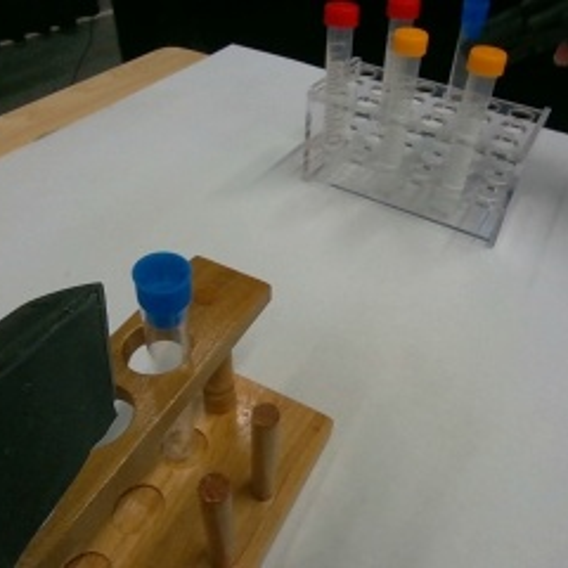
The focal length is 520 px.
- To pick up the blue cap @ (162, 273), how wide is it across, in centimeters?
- My estimate is 1.5cm.
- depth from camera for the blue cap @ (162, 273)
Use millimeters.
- It's about 145mm away.
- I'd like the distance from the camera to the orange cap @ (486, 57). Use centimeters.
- It's roughly 29.5cm from the lens.
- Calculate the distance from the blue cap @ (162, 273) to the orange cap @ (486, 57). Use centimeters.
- Roughly 24.3cm.
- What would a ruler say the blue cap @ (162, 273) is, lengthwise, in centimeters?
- Approximately 2.2cm.
